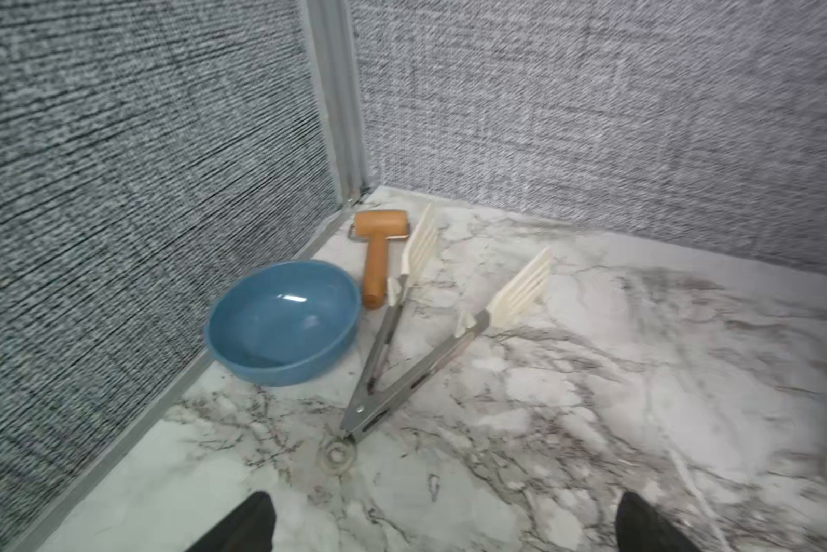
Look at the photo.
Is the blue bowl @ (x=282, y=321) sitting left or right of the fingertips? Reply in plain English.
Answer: left
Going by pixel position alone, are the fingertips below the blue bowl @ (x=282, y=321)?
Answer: Yes.
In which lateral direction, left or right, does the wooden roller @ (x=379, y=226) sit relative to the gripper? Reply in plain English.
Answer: The wooden roller? left.
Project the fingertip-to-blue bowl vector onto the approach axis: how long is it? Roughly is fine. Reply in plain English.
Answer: Approx. 20 cm.
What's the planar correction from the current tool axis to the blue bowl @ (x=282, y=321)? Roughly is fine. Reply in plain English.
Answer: Move the gripper 13 cm to the left and 6 cm down.
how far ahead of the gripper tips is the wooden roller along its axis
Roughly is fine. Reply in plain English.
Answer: 32 cm.
